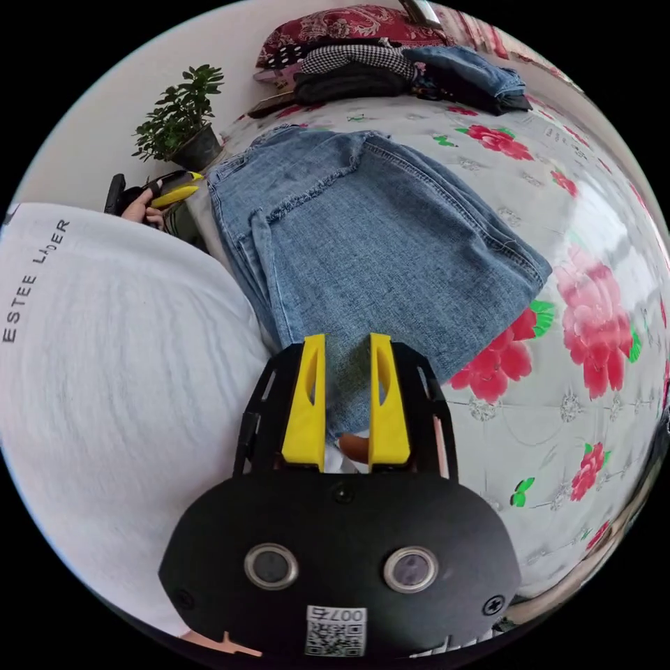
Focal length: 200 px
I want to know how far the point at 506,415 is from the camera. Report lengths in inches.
about 7.9 in
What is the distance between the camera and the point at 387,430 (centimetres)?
about 6.8 cm
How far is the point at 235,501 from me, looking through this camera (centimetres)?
about 4.2 cm
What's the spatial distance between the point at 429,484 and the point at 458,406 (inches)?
about 8.7 in
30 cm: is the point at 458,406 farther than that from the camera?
no
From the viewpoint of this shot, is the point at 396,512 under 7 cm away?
yes
